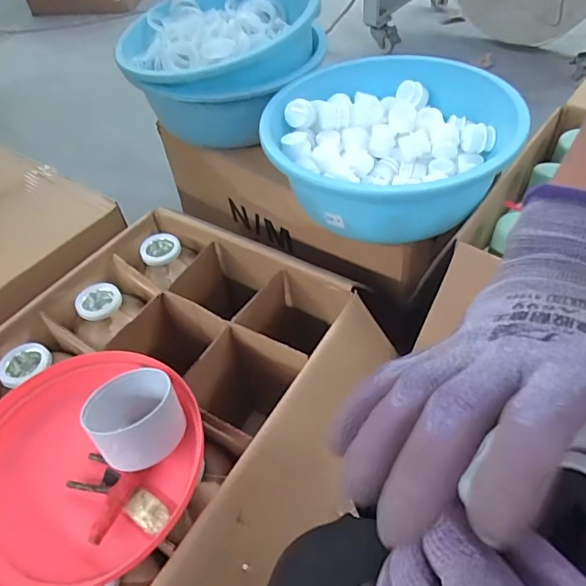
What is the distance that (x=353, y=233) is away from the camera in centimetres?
66.8

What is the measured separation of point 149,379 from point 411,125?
1.762 feet

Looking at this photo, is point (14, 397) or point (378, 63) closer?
point (14, 397)

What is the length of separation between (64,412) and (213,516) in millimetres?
193

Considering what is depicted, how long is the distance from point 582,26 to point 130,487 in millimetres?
1875

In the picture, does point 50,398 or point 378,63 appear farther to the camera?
point 378,63

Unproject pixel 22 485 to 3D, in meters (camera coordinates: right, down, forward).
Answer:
(-0.258, 0.183, 0.481)

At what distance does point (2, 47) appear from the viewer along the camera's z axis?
1.69 metres

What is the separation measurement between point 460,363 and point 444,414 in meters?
0.04

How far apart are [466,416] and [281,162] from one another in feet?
1.72

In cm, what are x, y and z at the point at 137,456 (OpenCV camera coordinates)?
(-14.4, 15.2, 46.2)

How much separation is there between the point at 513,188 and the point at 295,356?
44.7 centimetres

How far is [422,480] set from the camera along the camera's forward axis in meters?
0.15

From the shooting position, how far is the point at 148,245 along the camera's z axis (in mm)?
720

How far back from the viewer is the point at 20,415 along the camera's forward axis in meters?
0.51

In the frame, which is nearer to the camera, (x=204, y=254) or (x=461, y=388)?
(x=461, y=388)

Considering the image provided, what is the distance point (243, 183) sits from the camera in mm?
860

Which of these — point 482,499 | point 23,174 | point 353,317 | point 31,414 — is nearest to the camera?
point 482,499

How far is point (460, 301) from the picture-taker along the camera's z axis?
0.59m

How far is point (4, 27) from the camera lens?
1854 mm

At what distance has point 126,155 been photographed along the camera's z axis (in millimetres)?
1252

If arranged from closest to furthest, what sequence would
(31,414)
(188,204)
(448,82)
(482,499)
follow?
1. (482,499)
2. (31,414)
3. (448,82)
4. (188,204)

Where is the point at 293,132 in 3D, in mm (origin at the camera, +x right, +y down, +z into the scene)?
(0, -240, 716)
